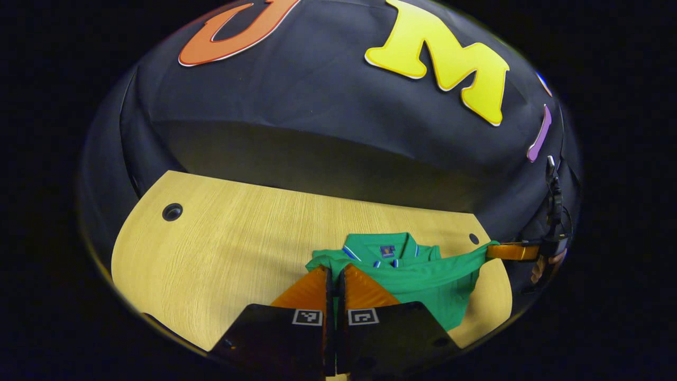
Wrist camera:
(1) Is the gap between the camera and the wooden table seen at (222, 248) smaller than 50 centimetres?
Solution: yes
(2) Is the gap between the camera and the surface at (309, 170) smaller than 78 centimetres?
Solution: yes
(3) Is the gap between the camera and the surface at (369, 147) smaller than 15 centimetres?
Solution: no
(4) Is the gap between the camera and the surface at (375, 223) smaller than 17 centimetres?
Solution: no
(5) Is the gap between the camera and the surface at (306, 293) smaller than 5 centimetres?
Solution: no
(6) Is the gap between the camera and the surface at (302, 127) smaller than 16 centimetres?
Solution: no
